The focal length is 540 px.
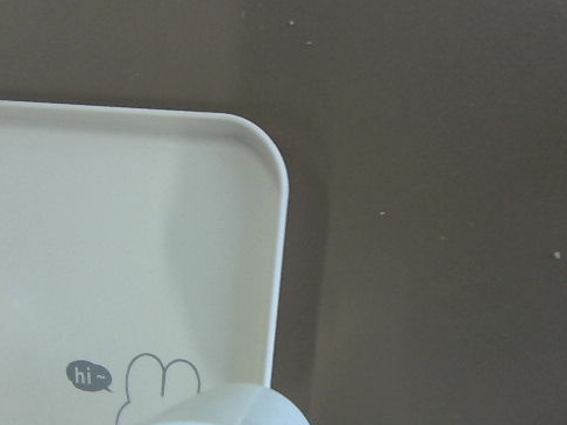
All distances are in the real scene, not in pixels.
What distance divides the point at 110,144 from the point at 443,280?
17.5cm

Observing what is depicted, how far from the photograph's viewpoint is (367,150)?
0.241 m

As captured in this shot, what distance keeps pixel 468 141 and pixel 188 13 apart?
0.147m

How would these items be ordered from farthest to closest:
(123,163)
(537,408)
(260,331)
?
(123,163) → (260,331) → (537,408)

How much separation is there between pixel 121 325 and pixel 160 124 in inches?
4.08

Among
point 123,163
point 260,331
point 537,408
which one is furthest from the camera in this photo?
point 123,163

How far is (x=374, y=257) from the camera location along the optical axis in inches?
9.42

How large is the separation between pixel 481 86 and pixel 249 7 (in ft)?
0.368

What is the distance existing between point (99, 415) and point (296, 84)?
0.639 ft

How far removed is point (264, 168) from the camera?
0.250 m

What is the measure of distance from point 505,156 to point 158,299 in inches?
6.82

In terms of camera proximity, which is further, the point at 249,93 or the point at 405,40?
the point at 249,93

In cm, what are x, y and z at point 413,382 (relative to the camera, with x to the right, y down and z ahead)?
(5.7, 7.4, 23.4)

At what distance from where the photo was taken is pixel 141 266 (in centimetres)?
26.9

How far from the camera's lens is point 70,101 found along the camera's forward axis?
284mm

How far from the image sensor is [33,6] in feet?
0.956

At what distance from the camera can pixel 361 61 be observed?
242 mm

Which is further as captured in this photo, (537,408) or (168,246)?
(168,246)

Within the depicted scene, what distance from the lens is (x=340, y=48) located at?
245 mm

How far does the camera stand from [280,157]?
24.7 cm

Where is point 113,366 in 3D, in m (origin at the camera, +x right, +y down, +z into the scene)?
(-0.087, 0.079, 0.274)

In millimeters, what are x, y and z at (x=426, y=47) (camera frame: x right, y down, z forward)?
(62, -71, 234)
